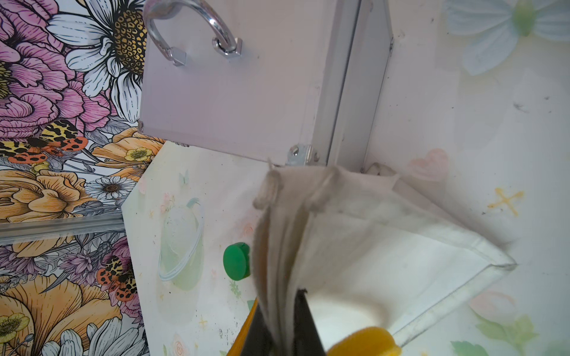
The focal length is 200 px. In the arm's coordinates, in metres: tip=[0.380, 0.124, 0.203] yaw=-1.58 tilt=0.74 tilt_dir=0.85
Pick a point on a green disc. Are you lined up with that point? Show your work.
Green disc: at (237, 260)
Where the gripper would land if lowered straight down: (367, 227)
Error right in the image ≈ -0.130 m
Error up in the image ≈ -0.036 m
Image right, in the arm's axes = (cos(yaw), sin(yaw)) = (cos(-1.58), sin(-1.58)) = (-0.009, -1.000)
Image up, in the arm's axes = (-sin(yaw), cos(yaw)) = (1.000, -0.009)
Move = error right × image right + error up × image up = -0.130 × (-0.009, -1.000) + (-0.036) × (1.000, -0.009) = (-0.035, 0.130) m
Goal = tip + move = (0.380, 0.124) + (-0.035, 0.130) = (0.345, 0.254) m
Length of the move = √((-0.035)² + 0.130²) = 0.135 m
Lined up (within 0.02 m)? 0.135 ≥ 0.02, so no
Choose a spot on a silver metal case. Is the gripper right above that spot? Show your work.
Silver metal case: at (234, 92)
Where the gripper would land if lowered straight down: (367, 227)
Error right in the image ≈ -0.080 m
Error up in the image ≈ 0.126 m
Image right, in the arm's axes = (cos(yaw), sin(yaw)) = (cos(-1.58), sin(-1.58)) = (-0.009, -1.000)
Image up, in the arm's axes = (-sin(yaw), cos(yaw)) = (1.000, -0.009)
Move = error right × image right + error up × image up = -0.080 × (-0.009, -1.000) + 0.126 × (1.000, -0.009) = (0.127, 0.079) m
Goal = tip + move = (0.380, 0.124) + (0.127, 0.079) = (0.507, 0.203) m
Length of the move = √(0.127² + 0.079²) = 0.150 m
Lined up (within 0.02 m)? 0.150 ≥ 0.02, so no
